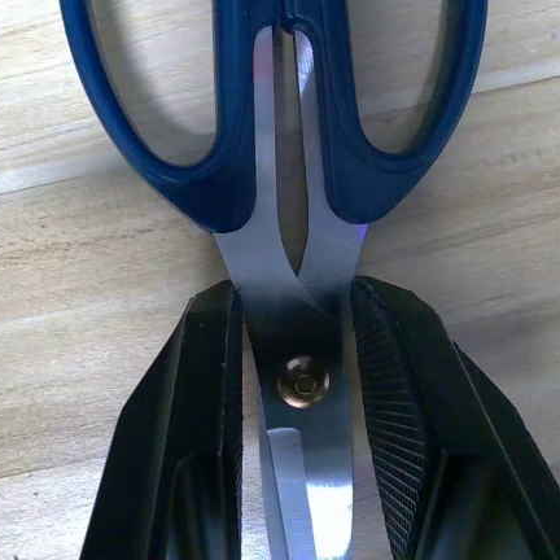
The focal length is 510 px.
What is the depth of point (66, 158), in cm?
10.7
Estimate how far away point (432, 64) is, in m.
0.11
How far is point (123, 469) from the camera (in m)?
0.06
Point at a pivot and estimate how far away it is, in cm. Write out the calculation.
Location: (301, 383)
Edge pixels: (303, 355), (303, 407)
Apparent span = 407 − 355 = 52 px
True span ≈ 1.0 cm
Depth = focal length × true span ÷ apparent span = 510 × 1.0 ÷ 52 = 9.8 cm
